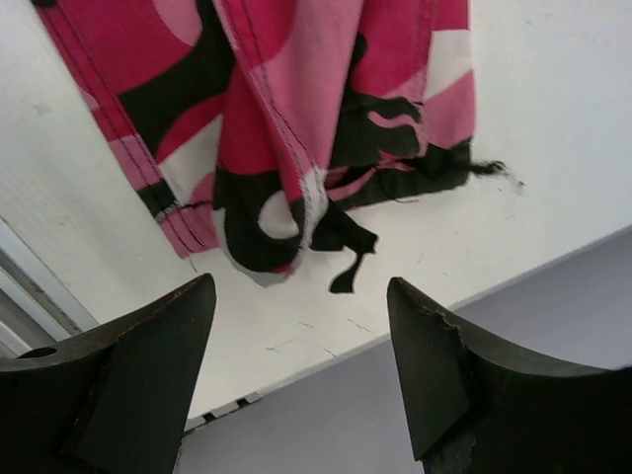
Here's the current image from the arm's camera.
The spot at (411, 272) appears at a camera distance of 26.1 cm.
The Euclidean distance from the spot at (411, 272) to the spot at (82, 290) measures 20.3 cm.
The camera is separated from the spot at (82, 75) by 17.0 cm.
Of the two, the spot at (295, 239) and the spot at (82, 290), the farther is the spot at (82, 290).
From the camera's viewpoint, the closer of the spot at (223, 61) and the spot at (481, 220) is the spot at (223, 61).
Relative to the camera, the spot at (330, 130) sits at a depth of 15.0 cm.
